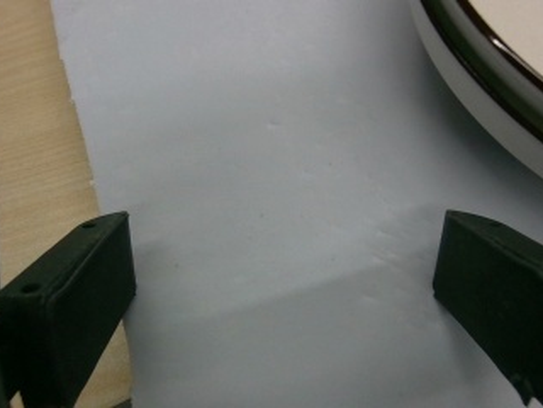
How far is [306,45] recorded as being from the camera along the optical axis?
130 millimetres

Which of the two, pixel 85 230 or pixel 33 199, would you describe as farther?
pixel 33 199

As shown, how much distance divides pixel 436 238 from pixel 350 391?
0.048m

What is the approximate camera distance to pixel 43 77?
0.472 feet

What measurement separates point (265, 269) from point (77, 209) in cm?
7.1

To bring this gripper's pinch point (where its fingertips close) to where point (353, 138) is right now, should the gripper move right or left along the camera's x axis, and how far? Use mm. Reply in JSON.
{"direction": "right", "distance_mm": 21}

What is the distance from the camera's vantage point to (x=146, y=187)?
10.9 cm

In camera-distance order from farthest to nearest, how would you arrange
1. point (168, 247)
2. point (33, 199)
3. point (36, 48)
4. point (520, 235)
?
point (36, 48)
point (33, 199)
point (168, 247)
point (520, 235)

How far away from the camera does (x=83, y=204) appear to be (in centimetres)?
12.4

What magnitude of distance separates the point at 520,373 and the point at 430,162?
6.5cm

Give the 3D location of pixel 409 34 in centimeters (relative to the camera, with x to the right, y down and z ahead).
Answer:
(4.9, -6.0, 13.2)

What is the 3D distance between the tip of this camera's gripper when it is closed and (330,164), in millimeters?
23

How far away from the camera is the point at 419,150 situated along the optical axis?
116 mm

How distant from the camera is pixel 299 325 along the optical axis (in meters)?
0.096

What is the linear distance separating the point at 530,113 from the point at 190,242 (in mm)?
87

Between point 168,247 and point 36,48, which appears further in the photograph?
point 36,48

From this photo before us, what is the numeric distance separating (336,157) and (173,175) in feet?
0.165

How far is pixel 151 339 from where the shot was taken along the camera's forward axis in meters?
0.094

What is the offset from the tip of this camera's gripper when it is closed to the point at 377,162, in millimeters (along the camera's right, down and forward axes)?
(27, -19, 1)

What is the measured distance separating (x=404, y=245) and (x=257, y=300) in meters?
0.044

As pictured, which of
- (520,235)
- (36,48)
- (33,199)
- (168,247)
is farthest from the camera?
(36,48)

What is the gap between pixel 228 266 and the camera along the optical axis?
0.101 meters

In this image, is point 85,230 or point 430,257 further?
point 430,257

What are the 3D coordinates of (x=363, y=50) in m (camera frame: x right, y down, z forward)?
(0.032, -0.054, 0.129)

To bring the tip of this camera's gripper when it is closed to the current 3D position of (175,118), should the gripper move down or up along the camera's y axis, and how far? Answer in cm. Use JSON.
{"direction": "up", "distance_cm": 3.4}

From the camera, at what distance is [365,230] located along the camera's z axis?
10.6cm

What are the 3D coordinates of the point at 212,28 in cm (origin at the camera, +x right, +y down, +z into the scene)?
(-2.1, -6.4, 13.2)
